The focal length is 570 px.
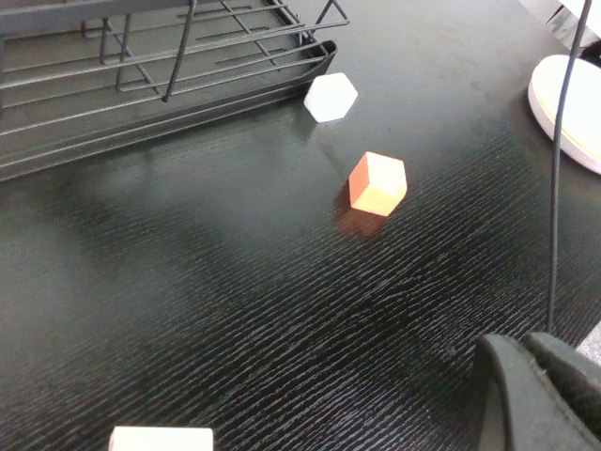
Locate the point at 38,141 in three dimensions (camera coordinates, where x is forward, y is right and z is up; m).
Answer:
(0.401, -0.181, 0.065)

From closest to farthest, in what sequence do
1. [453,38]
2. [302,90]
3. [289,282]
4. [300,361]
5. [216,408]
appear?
[300,361]
[216,408]
[289,282]
[302,90]
[453,38]

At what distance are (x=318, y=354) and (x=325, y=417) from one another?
4.4cm

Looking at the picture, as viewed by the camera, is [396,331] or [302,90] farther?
[302,90]

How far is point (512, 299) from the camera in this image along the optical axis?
0.51 meters

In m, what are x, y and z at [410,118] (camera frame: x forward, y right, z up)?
(0.621, 0.124, 0.125)

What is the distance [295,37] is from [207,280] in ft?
1.06

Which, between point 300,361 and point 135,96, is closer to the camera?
point 300,361

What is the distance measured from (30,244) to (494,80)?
60.0 centimetres

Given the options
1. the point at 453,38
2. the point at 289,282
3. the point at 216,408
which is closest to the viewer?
the point at 216,408

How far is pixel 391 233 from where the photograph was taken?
502mm

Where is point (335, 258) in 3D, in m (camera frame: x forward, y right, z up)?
(0.463, 0.032, -0.021)

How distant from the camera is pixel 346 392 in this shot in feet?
1.28

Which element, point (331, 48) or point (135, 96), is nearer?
point (135, 96)

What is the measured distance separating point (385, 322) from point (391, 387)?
52 mm

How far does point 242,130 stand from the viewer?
20.14 inches

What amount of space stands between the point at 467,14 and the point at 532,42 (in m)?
0.11

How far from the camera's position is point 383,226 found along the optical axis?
0.50 meters

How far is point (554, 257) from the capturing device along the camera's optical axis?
55.2 centimetres

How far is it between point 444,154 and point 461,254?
13.5 centimetres

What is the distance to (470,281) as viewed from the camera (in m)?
0.50

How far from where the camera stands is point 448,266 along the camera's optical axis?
503 mm

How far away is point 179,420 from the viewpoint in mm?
340
